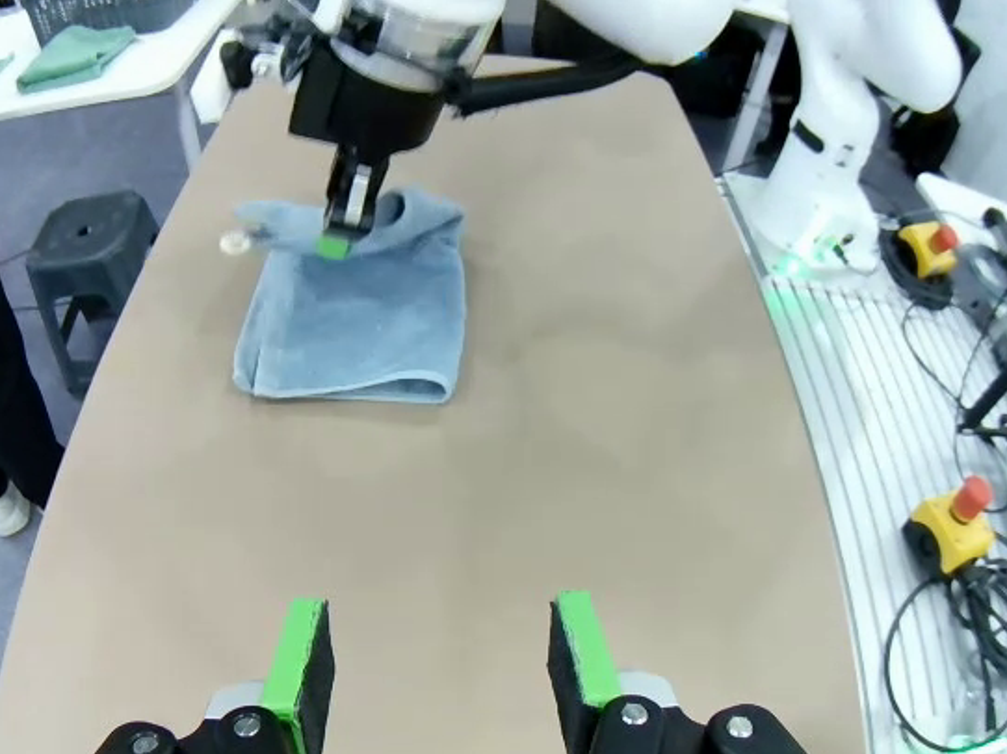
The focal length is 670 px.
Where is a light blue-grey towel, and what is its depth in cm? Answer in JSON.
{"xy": [365, 325], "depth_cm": 54.9}
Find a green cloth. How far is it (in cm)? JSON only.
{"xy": [77, 56], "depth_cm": 83.4}
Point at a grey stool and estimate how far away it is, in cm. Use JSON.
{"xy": [84, 260], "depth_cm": 126.8}
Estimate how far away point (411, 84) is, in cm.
33.1
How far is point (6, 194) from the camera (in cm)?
213.2
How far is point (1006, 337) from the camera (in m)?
0.76
